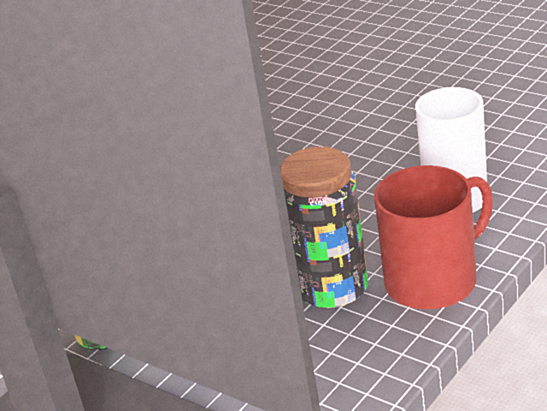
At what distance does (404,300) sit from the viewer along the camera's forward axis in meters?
1.087

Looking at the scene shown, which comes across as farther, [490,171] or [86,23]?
[490,171]

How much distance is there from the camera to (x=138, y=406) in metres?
1.016

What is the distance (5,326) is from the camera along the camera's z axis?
88.2 cm

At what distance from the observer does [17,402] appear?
3.089 ft

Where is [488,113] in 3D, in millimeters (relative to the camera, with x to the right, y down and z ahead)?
(245, -105, 1348)

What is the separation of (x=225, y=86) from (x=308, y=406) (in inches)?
9.07

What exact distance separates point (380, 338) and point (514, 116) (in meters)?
0.396

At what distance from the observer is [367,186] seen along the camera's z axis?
1262 mm

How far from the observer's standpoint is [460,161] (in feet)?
3.798

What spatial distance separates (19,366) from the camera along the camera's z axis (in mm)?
904

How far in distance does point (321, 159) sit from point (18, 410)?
338mm

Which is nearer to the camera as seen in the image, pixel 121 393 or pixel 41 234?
pixel 41 234

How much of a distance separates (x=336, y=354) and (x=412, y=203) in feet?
0.551

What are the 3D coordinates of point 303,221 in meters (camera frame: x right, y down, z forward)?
(0.027, 0.014, 1.044)

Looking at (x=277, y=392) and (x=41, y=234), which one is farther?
(x=41, y=234)

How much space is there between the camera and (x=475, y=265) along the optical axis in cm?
109.7
